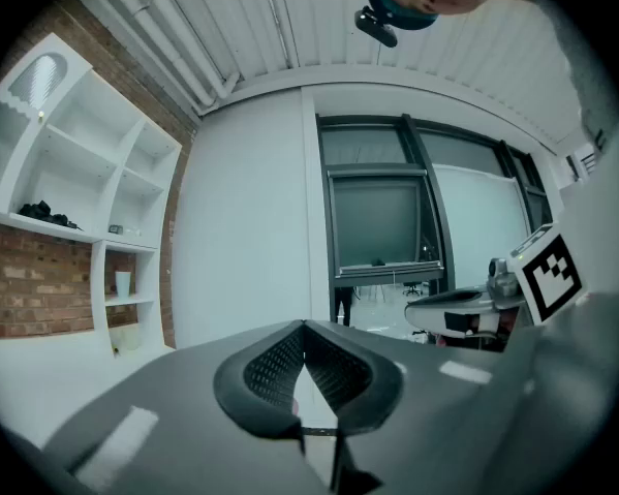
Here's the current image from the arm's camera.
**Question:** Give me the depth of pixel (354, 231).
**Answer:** 122.3 cm

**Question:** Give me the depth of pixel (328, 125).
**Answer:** 131.7 cm

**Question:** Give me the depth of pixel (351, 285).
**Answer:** 106.7 cm

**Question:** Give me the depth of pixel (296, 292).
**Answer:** 84.4 cm

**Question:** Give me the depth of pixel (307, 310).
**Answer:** 82.5 cm

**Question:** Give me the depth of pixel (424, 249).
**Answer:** 115.3 cm

